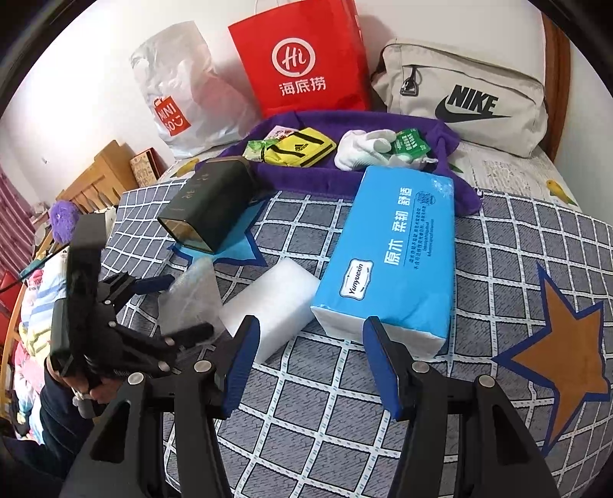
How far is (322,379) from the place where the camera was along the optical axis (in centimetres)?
16.4

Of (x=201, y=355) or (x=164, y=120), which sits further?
(x=164, y=120)

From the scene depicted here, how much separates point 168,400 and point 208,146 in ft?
1.755

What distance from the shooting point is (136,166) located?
0.718 m

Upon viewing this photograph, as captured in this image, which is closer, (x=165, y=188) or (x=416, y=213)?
(x=416, y=213)

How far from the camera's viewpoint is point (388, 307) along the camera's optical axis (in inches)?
5.13

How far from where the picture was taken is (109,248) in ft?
1.156

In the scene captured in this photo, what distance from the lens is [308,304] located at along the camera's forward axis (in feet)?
0.576

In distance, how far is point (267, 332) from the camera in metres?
0.163

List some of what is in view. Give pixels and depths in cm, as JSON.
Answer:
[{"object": "white sponge block", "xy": [272, 303], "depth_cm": 17.3}, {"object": "dark green tin", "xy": [207, 207], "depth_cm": 24.4}, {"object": "beige Nike bag", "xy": [464, 96], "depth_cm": 25.4}, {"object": "red paper bag", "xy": [303, 58], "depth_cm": 31.1}, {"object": "blue tissue pack", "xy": [395, 257], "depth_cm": 14.6}, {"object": "yellow pouch", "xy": [299, 153], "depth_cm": 30.3}]

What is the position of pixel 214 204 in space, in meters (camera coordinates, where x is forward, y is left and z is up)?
(0.253, 0.113, 0.065)

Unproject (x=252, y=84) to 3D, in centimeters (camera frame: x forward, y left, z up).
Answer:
(38.4, 12.5, 37.1)

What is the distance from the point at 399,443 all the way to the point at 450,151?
1.140 ft

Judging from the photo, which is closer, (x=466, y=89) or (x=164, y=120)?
(x=466, y=89)

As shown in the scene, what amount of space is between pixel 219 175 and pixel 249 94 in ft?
1.085

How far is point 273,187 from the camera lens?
307mm

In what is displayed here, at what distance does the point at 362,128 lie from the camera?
1.216ft

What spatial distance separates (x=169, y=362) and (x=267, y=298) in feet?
0.322
